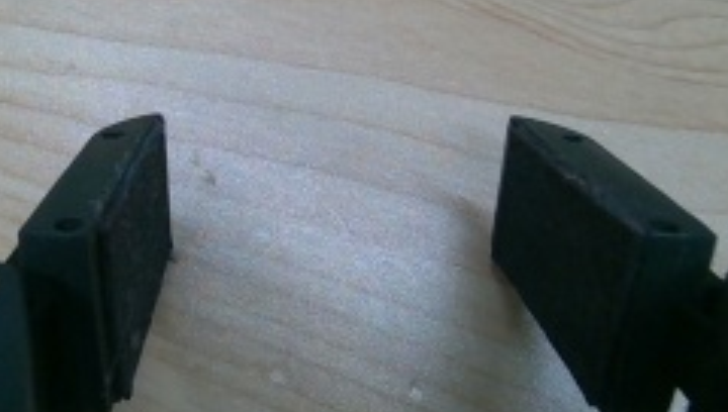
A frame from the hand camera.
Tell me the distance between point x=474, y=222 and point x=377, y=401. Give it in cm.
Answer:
3.4 centimeters
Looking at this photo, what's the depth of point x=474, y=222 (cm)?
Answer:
11.6 centimeters
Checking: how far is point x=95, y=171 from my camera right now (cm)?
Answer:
7.5 centimeters
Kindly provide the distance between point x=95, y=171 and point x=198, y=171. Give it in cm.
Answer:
3.8 centimeters
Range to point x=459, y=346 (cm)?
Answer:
10.7 centimeters
